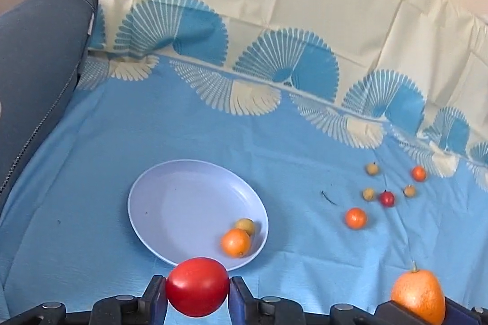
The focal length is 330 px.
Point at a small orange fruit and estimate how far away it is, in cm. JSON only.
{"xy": [234, 242], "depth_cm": 41.3}
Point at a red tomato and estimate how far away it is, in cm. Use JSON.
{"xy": [197, 287], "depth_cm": 13.0}
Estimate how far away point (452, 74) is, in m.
0.687
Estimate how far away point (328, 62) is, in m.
0.709
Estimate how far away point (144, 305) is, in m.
0.105
